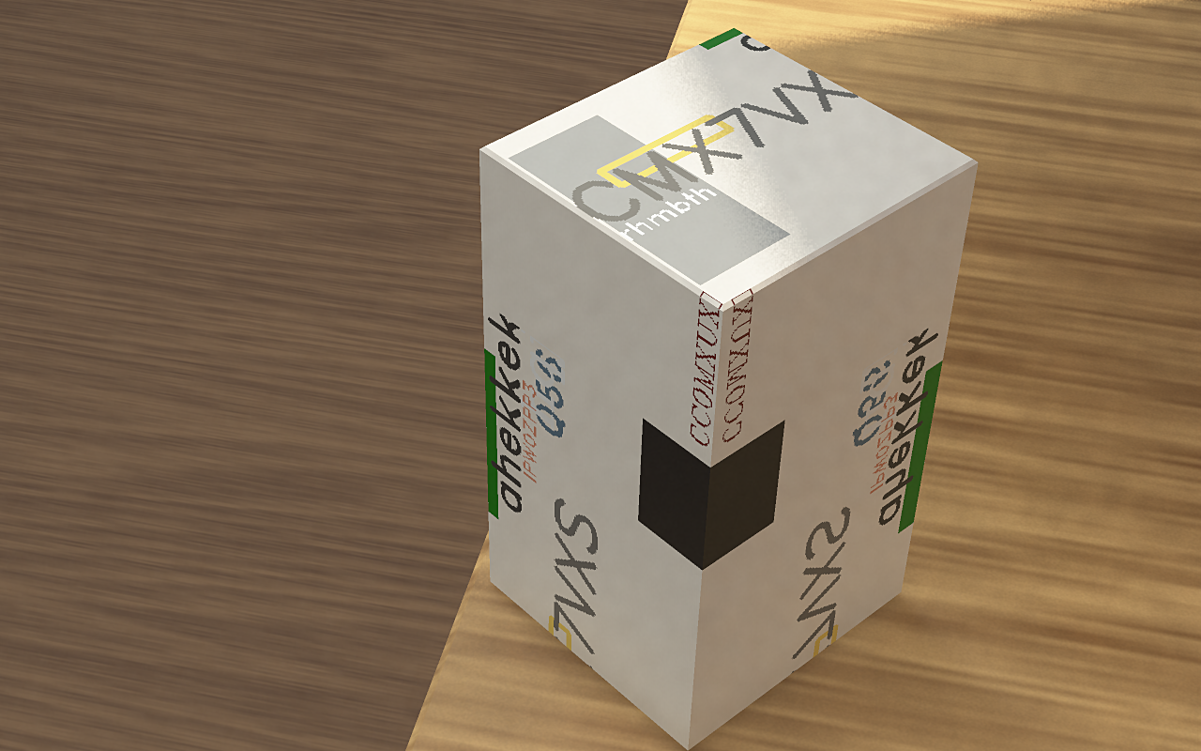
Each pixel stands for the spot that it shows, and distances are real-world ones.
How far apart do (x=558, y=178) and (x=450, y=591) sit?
1.123 meters

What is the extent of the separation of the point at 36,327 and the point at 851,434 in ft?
4.643

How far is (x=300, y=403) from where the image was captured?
1.628 metres

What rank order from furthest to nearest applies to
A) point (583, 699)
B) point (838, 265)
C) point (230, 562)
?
point (230, 562)
point (583, 699)
point (838, 265)

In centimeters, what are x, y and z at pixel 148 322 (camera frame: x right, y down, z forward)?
(-40.4, -4.7, 170.6)

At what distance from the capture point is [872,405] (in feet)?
1.300

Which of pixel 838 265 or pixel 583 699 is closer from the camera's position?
pixel 838 265

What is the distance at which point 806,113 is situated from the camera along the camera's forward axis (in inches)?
15.21

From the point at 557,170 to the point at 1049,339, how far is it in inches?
8.33

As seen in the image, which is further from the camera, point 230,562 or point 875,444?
point 230,562

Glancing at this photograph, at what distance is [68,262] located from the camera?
1770 mm

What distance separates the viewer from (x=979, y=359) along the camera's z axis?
52.4cm

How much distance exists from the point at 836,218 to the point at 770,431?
0.044m

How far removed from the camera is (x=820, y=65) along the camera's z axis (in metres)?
0.638

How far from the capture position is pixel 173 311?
171.8cm

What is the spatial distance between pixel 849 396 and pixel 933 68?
279 millimetres

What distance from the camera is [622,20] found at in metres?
2.124

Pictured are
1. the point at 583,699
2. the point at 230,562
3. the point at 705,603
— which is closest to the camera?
the point at 705,603

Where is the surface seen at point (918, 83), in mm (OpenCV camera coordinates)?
(105, -97, 631)

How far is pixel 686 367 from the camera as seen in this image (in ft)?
1.163

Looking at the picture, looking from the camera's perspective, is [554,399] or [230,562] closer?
[554,399]

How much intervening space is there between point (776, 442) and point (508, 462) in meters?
0.073

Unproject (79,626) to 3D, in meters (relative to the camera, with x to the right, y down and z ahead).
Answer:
(-0.391, 0.188, 1.432)
